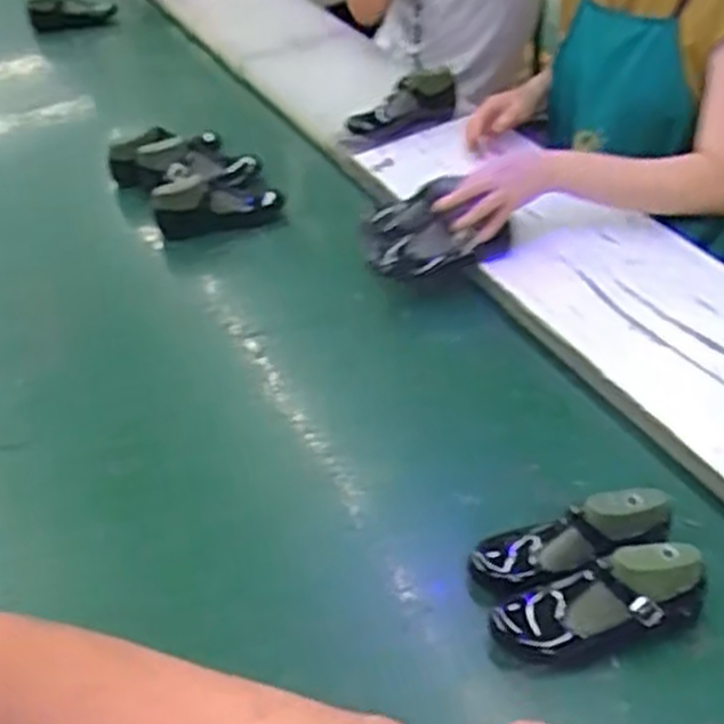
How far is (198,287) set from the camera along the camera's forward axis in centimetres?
138.2

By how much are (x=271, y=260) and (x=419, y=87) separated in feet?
1.28

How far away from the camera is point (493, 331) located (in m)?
1.18

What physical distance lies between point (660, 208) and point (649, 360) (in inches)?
11.35

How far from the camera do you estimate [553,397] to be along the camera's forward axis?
106.6cm

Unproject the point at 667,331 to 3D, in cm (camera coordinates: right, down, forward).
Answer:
(35.8, -3.5, 105.6)

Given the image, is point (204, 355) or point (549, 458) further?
point (204, 355)

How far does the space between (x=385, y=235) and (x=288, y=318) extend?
0.568 feet

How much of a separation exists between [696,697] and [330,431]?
1.645 ft

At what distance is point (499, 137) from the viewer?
4.741 ft

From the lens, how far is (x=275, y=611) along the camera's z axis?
34.76 inches

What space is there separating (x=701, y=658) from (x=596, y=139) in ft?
2.64

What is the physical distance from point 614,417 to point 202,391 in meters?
0.51

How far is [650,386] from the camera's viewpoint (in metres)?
1.02

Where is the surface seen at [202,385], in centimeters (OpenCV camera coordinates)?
(-20.4, 3.1, 117.0)

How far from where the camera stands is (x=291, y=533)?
3.075 feet

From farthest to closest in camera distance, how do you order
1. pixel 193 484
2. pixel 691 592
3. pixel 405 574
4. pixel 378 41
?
pixel 378 41
pixel 193 484
pixel 405 574
pixel 691 592

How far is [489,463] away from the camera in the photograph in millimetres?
1004

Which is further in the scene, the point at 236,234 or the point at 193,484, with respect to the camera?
the point at 236,234

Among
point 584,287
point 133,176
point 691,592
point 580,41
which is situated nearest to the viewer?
point 691,592

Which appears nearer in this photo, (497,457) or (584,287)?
(497,457)

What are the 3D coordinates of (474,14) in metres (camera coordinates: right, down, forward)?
(0.234, -0.720, 1.917)

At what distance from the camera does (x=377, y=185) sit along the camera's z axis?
1568 mm
